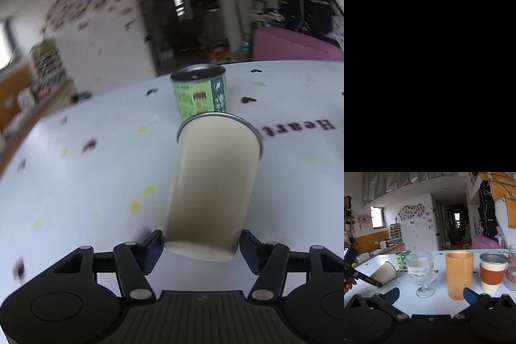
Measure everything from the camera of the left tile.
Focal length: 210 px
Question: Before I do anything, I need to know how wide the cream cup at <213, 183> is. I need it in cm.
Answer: Best guess: 5.3 cm.

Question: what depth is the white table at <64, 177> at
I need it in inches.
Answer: Close to 10.2 in.

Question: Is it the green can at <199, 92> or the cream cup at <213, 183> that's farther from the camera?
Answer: That would be the green can.

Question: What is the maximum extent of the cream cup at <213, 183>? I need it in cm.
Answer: 10.2 cm or so.

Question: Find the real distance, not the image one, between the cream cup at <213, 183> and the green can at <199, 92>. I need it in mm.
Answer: About 137 mm.

